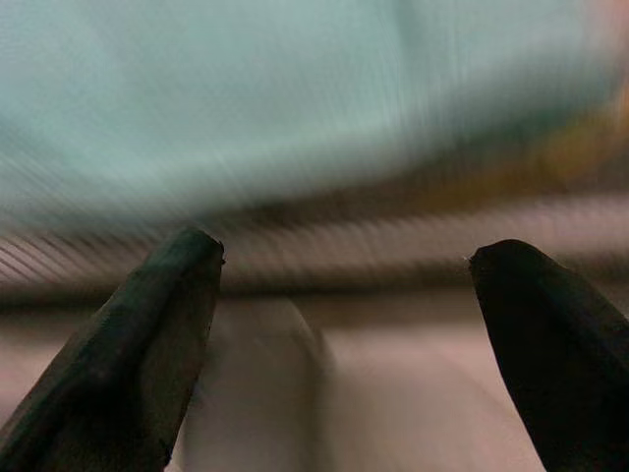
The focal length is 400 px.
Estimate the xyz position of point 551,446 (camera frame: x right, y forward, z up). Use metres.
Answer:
(0.042, 0.071, -0.038)

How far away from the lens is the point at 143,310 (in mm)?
64

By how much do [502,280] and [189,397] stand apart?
0.229ft

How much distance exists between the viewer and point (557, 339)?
0.067 m

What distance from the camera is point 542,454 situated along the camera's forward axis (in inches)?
2.90

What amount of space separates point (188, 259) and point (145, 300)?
15 millimetres

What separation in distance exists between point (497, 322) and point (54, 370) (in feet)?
0.276

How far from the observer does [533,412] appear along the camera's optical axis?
0.076m

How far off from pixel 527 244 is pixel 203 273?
70mm

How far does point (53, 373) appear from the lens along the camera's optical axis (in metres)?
0.057

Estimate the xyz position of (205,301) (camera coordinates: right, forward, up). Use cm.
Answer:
(-2.4, 8.7, -1.5)

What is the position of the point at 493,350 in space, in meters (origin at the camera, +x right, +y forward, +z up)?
(0.041, 0.092, -0.027)

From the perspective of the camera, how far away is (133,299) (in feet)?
0.217

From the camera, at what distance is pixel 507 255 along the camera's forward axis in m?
0.085

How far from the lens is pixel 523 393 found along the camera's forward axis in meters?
0.079

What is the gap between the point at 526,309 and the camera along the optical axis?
3.04 inches
